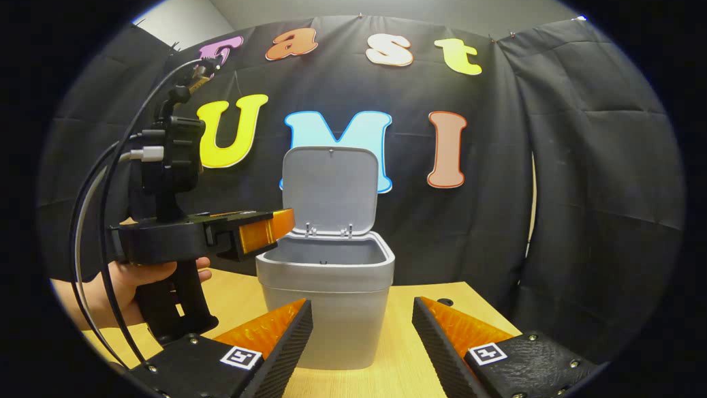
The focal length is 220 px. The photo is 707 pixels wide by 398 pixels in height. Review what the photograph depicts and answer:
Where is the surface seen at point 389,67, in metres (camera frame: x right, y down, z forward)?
(0.119, -0.524, 0.624)

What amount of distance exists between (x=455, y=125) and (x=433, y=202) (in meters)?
0.310

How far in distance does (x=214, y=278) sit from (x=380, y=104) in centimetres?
90.0

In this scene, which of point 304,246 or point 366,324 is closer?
point 366,324

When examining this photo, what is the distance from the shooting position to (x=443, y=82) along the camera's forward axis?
0.626 metres

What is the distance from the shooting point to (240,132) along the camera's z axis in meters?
0.622

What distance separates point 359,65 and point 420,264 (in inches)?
32.02

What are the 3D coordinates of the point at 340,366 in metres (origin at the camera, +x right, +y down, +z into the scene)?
(-0.030, 0.366, 0.301)

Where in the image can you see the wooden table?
(391, 394)

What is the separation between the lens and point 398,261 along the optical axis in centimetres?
69.7

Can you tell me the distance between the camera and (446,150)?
64.9cm

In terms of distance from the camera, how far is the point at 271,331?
0.091 meters

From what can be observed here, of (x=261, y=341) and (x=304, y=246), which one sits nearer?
(x=261, y=341)

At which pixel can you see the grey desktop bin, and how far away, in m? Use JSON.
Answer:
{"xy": [330, 312], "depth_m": 0.273}

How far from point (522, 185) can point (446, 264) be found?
463mm

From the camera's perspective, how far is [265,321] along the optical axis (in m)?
0.102

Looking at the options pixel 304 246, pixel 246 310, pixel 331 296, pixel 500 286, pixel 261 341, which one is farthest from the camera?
pixel 500 286

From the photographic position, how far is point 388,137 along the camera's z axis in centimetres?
63.4

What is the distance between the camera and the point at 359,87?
2.053 ft
